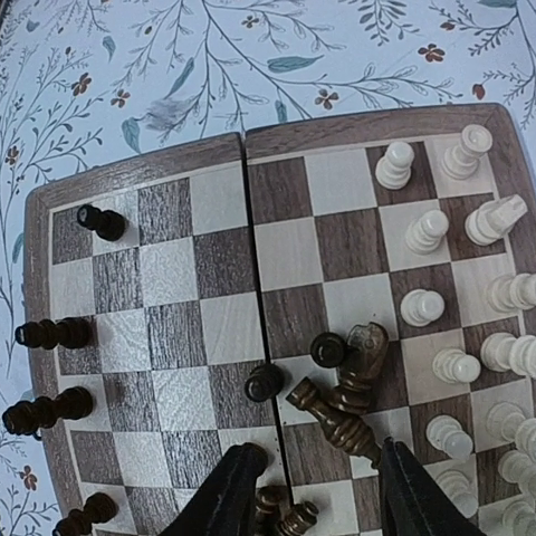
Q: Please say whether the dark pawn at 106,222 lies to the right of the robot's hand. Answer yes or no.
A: no
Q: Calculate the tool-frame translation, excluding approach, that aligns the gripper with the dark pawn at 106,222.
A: 100 millimetres left, 35 millimetres up.
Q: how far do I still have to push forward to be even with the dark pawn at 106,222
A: 96 millimetres forward.
